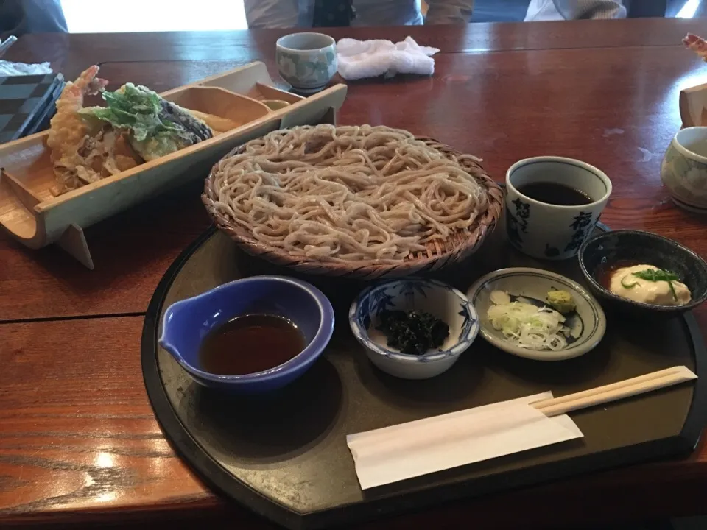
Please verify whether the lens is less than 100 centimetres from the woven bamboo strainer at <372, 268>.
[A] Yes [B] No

[A]

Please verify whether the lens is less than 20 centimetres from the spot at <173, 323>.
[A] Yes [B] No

[B]

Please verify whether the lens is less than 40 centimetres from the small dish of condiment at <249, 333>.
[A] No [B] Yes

[A]

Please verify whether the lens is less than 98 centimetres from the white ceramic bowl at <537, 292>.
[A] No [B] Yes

[B]

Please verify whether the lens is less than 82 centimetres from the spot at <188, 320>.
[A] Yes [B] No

[A]

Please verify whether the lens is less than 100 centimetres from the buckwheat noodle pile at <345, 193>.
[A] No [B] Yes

[B]

